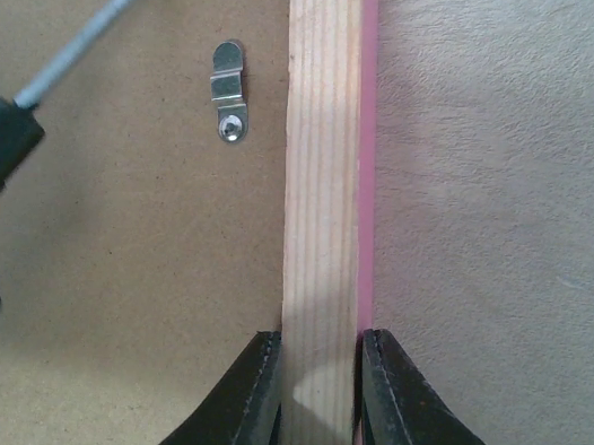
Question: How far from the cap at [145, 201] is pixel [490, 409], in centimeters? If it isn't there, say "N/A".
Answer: N/A

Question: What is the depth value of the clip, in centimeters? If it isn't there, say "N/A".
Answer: 11.4

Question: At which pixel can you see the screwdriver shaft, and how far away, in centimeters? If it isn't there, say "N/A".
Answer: [88, 37], 12.2 centimetres

